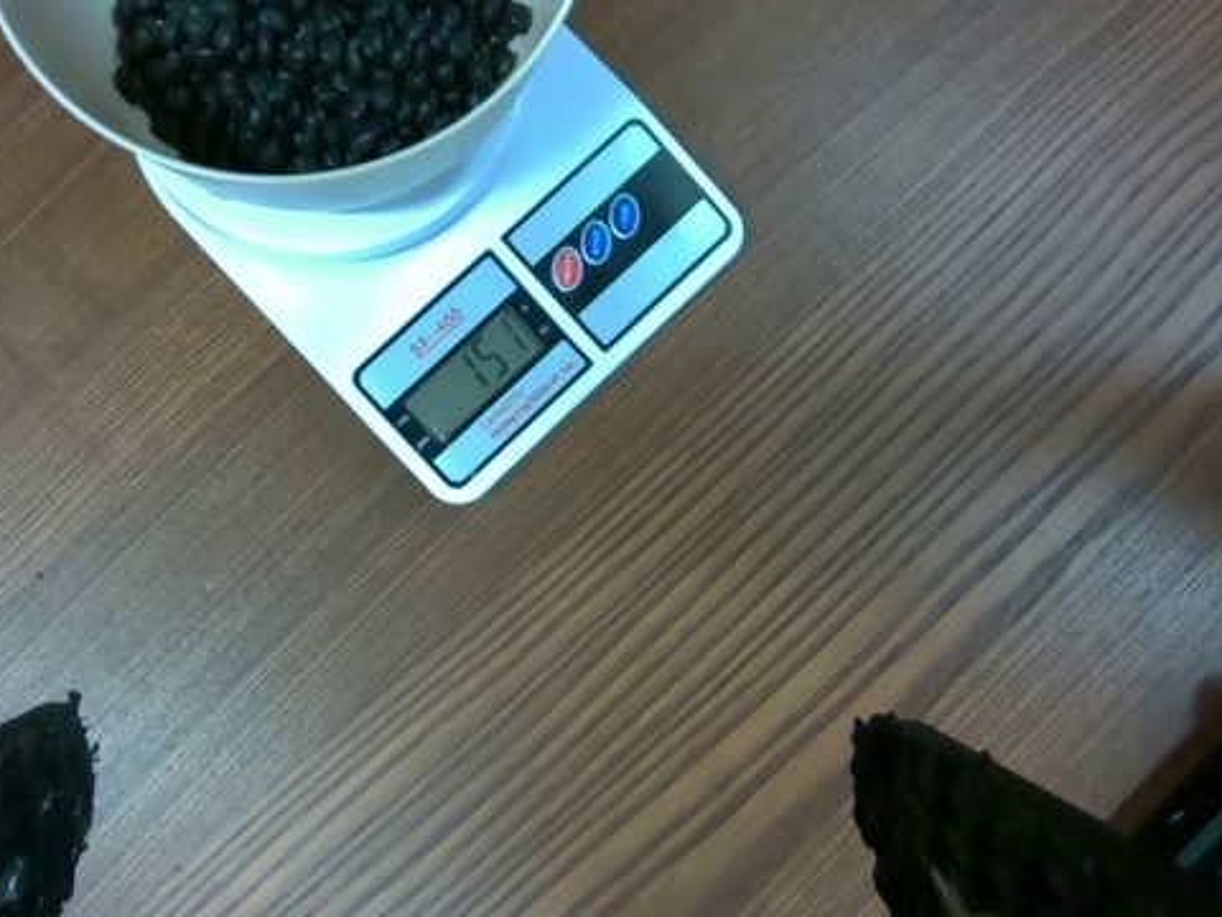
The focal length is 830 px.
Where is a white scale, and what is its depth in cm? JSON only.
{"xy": [467, 301], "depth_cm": 29.2}
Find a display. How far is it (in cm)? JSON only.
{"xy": [500, 352], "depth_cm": 29.5}
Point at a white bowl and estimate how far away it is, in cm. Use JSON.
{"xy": [64, 67], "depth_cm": 23.0}
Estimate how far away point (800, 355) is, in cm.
31.6
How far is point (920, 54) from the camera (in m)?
0.326
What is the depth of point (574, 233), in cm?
29.6
